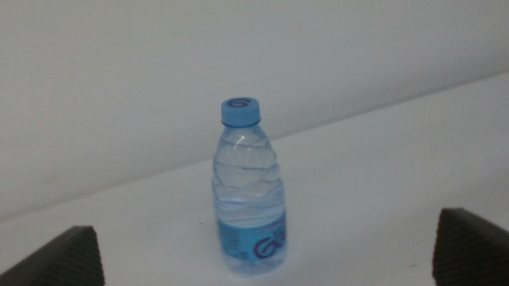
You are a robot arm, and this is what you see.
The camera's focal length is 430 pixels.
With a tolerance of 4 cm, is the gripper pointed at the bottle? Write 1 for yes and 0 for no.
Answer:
0
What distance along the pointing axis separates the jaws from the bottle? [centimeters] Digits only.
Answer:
21.4
